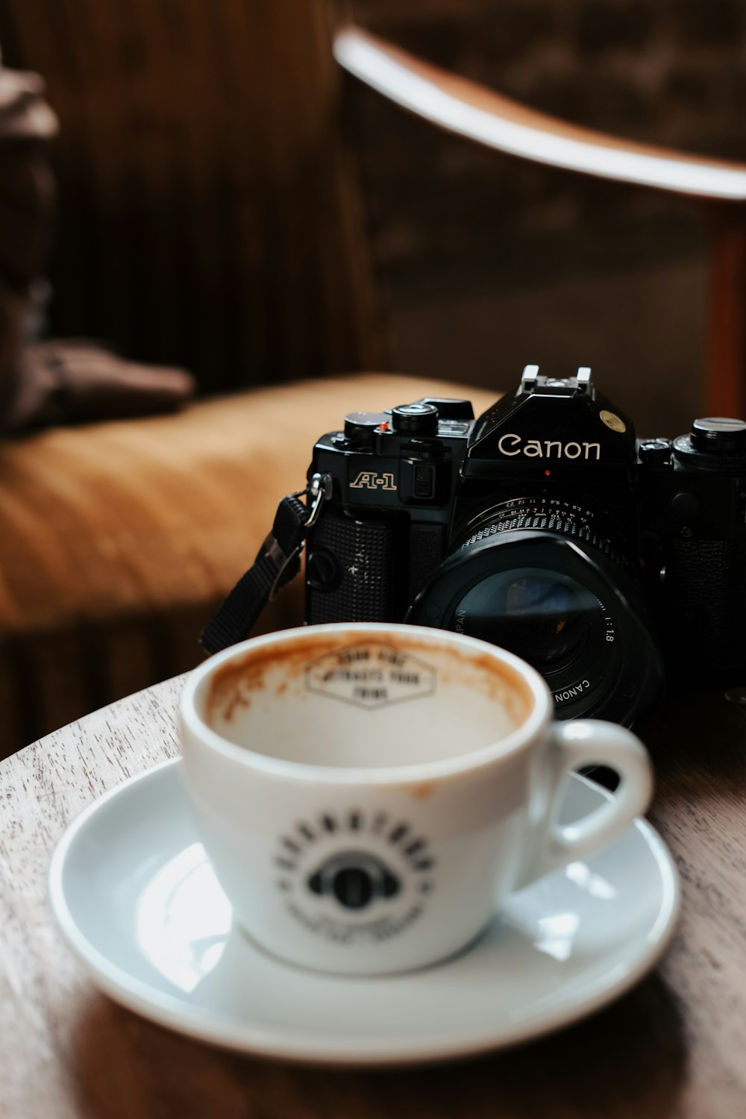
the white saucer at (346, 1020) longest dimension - 124 mm.
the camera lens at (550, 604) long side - 67 mm.
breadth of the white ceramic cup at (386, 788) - 95 mm.
